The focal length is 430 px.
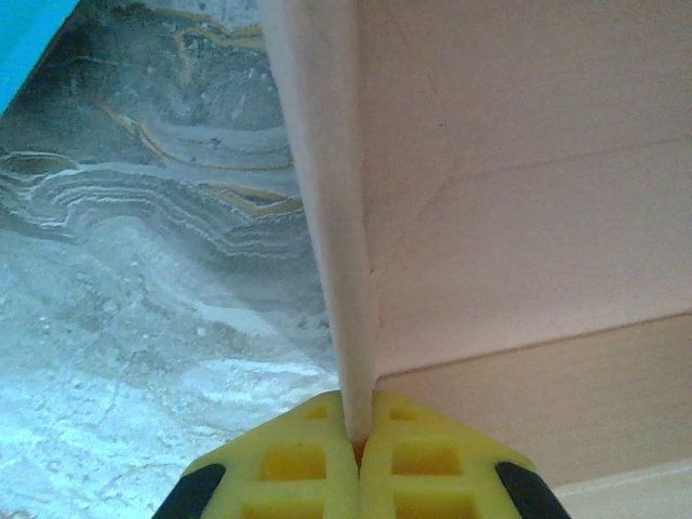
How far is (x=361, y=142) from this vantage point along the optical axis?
104mm

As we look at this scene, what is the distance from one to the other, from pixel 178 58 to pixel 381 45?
0.048 metres

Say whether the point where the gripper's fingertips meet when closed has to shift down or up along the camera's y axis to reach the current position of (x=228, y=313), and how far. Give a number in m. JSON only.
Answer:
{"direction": "up", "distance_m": 0.021}

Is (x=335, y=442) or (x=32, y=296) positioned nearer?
(x=335, y=442)

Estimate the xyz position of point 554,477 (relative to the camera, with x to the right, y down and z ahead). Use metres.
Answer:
(0.062, 0.066, 0.128)

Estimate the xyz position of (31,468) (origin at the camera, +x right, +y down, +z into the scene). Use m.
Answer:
(-0.091, 0.060, 0.120)

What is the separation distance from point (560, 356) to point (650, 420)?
0.036 meters

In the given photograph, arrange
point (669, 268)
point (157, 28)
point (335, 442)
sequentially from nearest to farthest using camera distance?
point (335, 442) → point (157, 28) → point (669, 268)

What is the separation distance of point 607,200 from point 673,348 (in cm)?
5.1

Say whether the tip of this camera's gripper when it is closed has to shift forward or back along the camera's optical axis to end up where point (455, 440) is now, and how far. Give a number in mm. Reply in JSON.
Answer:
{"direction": "back", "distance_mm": 24}

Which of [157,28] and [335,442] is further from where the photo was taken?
[157,28]

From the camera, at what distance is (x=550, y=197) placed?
0.111 metres

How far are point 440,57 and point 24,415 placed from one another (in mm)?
146

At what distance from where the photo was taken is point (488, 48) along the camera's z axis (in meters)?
0.100

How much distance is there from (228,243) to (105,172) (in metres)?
0.034

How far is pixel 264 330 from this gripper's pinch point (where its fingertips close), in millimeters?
38

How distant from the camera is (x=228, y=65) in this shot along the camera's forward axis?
0.101 m

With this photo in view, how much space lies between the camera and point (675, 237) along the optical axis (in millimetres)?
117

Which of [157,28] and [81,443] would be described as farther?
[81,443]

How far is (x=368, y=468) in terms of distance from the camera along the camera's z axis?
0.061m

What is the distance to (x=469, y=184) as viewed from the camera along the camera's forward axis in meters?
0.108

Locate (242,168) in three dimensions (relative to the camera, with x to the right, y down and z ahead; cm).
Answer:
(-2.7, -2.3, 10.7)

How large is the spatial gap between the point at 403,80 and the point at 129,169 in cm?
7.1

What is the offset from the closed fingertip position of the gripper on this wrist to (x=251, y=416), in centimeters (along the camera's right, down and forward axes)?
(-3.0, 1.0, 2.9)

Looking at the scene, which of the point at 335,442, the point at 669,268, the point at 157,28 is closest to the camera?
the point at 335,442

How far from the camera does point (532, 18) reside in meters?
0.100

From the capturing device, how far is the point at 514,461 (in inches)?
2.47
